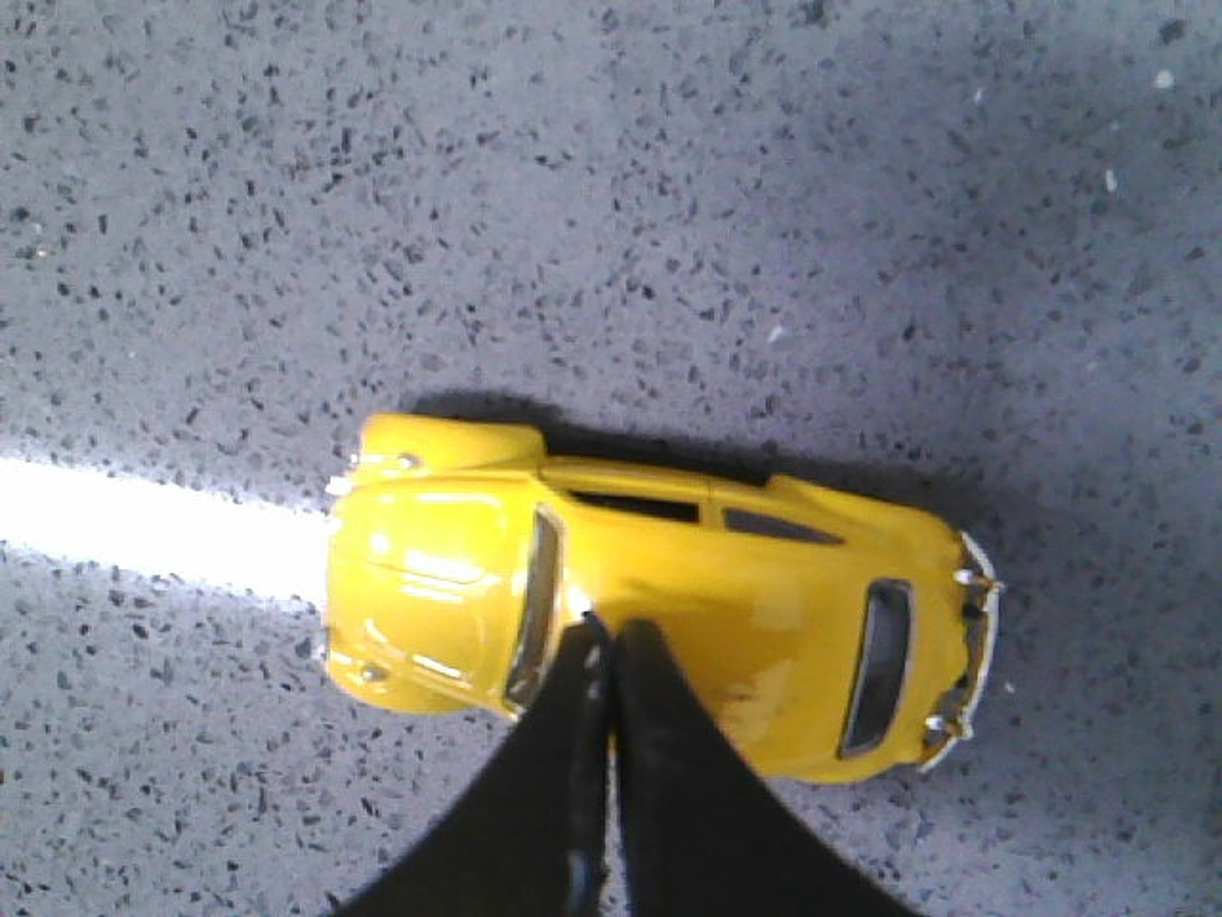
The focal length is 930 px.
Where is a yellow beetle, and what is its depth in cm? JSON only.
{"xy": [825, 616], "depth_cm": 13.0}
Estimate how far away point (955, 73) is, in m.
0.16
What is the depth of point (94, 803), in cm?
16.6
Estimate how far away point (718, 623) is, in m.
0.13
